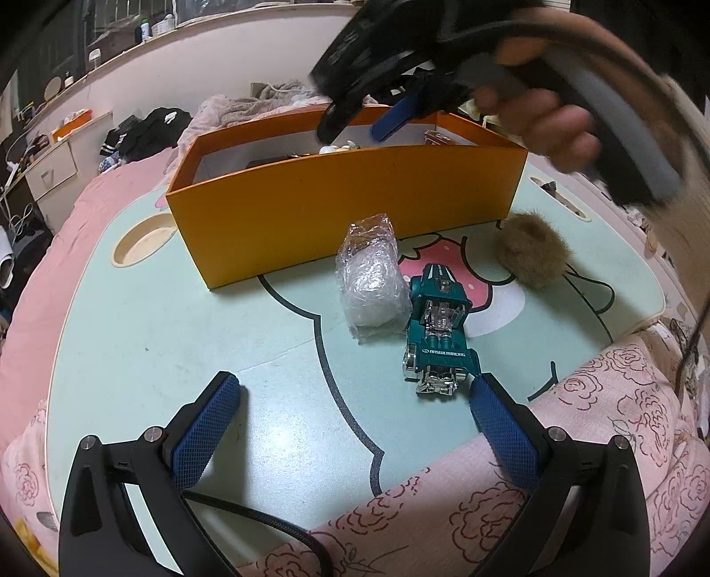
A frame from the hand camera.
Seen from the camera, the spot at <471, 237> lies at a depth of 18.8 cm.
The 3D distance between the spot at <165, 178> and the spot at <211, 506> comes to 74.6 cm.
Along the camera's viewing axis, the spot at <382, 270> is 12.0 cm out.
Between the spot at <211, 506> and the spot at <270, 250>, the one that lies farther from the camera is the spot at <270, 250>.
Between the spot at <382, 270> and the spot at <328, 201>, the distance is 5.0 cm.
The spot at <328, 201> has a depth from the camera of 13.8 cm.
